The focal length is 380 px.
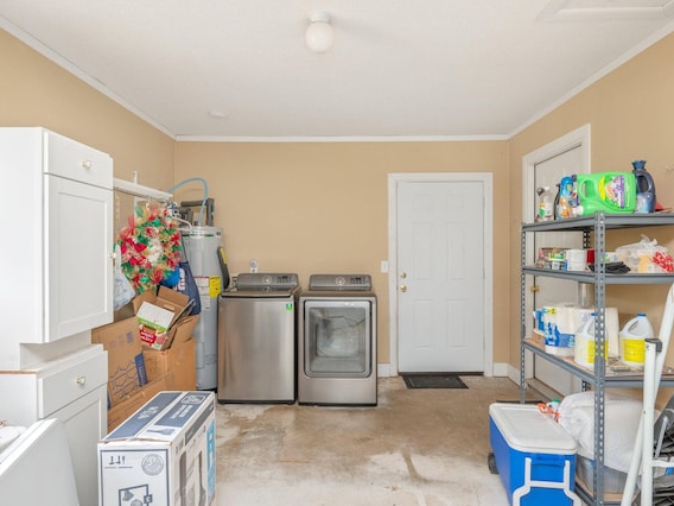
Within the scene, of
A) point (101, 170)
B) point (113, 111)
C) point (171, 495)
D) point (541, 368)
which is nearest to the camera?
point (171, 495)

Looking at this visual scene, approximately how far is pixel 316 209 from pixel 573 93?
7.30ft

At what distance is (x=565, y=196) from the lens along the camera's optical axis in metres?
1.91

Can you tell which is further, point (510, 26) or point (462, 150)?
point (462, 150)

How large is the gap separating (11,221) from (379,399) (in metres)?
2.73

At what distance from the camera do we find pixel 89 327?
1.61 m

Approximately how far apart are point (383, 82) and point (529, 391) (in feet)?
9.25

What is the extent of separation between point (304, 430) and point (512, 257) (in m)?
2.44

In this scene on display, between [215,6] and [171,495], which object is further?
[215,6]

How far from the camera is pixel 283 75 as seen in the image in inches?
92.6

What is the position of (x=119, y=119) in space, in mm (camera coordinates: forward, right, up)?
(2714, -1577, 966)

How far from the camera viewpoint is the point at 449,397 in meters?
3.18

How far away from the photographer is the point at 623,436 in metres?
1.73

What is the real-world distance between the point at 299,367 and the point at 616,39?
2.92m

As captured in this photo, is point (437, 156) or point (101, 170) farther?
point (437, 156)

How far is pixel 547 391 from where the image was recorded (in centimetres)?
314

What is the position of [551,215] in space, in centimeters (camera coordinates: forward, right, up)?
(214, 121, 21)

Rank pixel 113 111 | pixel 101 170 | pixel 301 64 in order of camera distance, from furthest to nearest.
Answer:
pixel 113 111 → pixel 301 64 → pixel 101 170

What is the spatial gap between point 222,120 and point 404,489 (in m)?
2.96

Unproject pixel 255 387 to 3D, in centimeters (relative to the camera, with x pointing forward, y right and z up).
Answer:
(307, -67, -110)

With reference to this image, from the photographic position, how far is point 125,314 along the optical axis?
97.3 inches

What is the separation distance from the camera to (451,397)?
3.19 metres

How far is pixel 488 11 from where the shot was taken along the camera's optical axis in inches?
68.1
